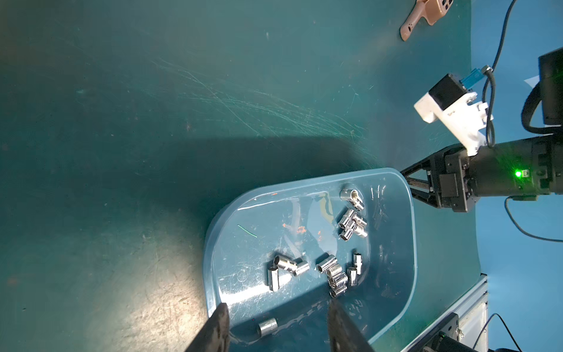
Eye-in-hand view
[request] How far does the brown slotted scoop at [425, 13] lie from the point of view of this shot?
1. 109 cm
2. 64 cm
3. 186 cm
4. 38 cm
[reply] 4
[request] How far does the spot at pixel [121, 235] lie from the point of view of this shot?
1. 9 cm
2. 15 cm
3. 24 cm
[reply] 2
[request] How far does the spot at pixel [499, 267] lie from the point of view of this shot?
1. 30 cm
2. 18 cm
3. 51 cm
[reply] 3
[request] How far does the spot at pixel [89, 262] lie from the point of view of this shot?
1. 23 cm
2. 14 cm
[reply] 2
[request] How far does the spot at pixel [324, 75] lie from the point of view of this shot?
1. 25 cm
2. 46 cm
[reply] 1
